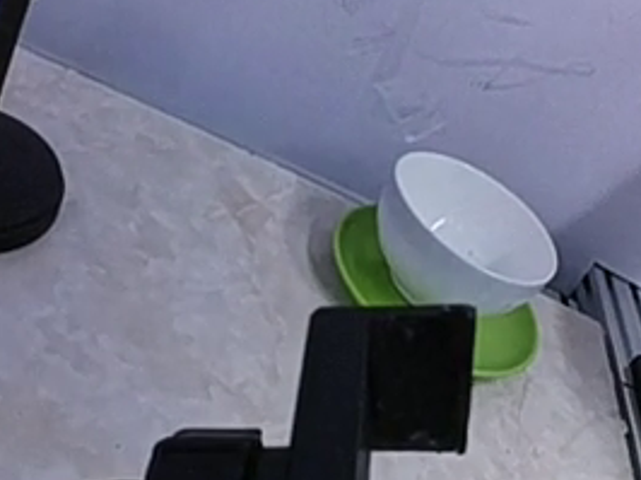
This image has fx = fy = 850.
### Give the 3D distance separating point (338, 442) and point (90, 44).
Roughly 58.9 centimetres in a straight line.

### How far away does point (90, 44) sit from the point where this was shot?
About 63.9 centimetres.

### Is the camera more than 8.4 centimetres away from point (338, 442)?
Yes.

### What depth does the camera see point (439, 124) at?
Point (439, 124) sits about 65.5 centimetres away.

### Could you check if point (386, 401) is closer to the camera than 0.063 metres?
No.

